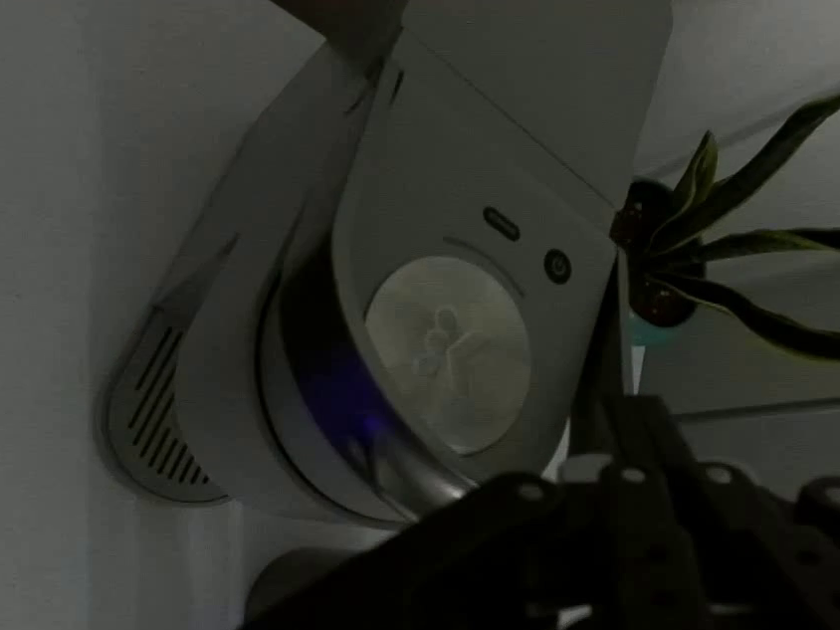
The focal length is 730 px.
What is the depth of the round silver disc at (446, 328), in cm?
23.1
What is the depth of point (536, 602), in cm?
12.3
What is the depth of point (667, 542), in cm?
10.0
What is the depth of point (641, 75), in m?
0.312
